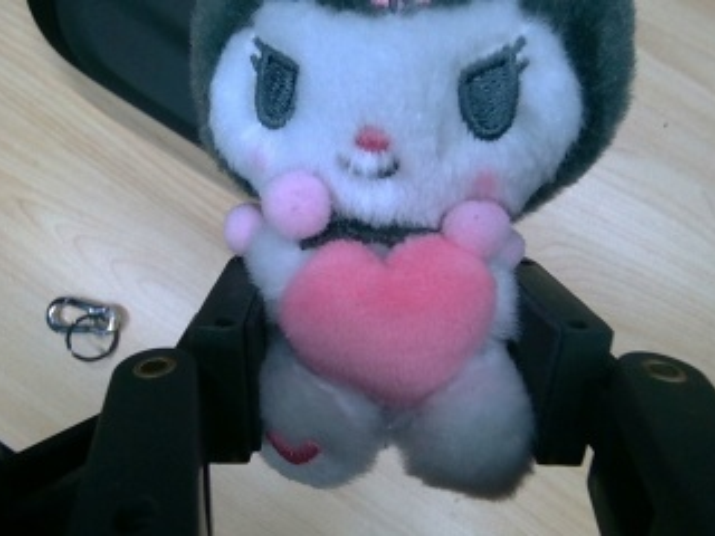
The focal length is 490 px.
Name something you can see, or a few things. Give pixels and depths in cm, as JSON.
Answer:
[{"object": "silver clasp", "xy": [83, 324], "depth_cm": 30.2}, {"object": "small plush toy", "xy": [392, 213], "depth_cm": 7.9}]

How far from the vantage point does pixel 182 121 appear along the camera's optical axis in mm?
299

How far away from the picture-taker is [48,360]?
30.3cm

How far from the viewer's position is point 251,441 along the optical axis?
0.265 feet

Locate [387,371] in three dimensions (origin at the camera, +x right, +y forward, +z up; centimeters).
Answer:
(0.5, 7.6, -1.6)

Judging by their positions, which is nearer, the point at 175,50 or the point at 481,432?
the point at 481,432

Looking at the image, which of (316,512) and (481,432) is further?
(316,512)

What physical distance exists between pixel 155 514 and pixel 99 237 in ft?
0.977

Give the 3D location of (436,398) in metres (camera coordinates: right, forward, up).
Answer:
(0.013, 0.079, -0.021)

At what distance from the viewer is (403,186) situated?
0.077 m

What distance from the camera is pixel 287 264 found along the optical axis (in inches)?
3.27

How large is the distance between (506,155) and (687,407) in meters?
0.042

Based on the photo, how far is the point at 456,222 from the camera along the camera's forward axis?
0.259ft

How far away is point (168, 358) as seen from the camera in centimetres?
7.1

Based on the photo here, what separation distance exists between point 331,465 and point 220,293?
0.036 metres

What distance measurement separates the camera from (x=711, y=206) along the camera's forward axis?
293 millimetres

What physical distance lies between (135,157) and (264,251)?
0.847 feet
